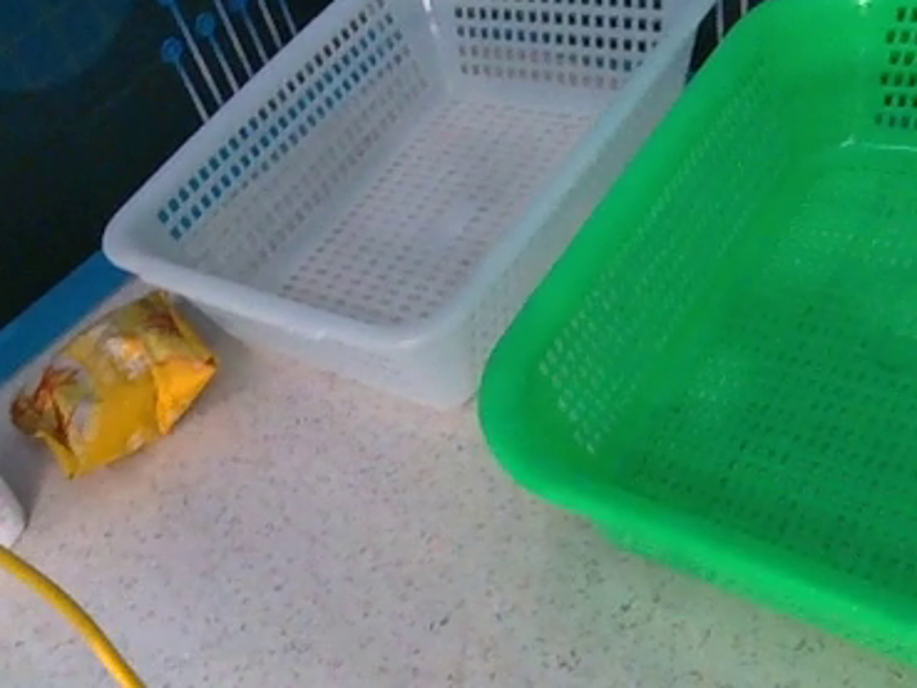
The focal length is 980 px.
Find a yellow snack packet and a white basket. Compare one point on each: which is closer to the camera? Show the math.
Yellow snack packet: pixel (130, 376), depth ≈ 59.2 cm
White basket: pixel (378, 202), depth ≈ 68.9 cm
Comparison: 59.2 < 68.9
Answer: yellow snack packet
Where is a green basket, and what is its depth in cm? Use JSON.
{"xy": [831, 363], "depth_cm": 48.6}
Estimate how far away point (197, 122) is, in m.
0.81
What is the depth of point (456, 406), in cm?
54.3
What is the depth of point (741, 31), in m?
0.53
